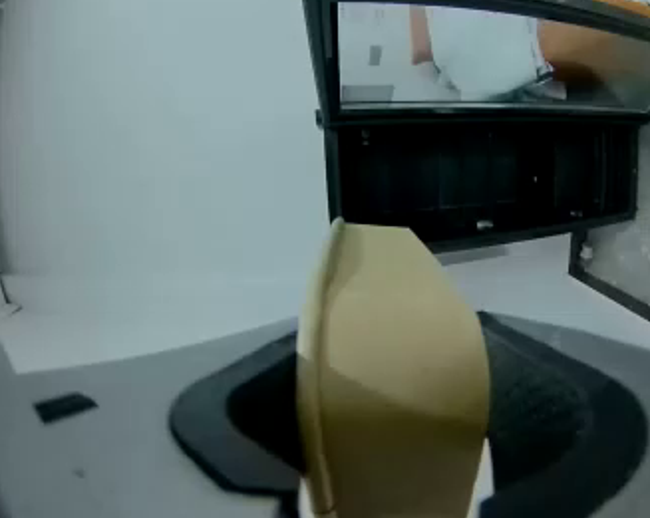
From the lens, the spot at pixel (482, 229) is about 805 millimeters away.
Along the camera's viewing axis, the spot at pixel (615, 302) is 865 millimeters out.
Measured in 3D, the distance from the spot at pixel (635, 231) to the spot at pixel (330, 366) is 1308 millimeters.
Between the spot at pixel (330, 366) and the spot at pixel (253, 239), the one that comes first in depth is the spot at pixel (330, 366).
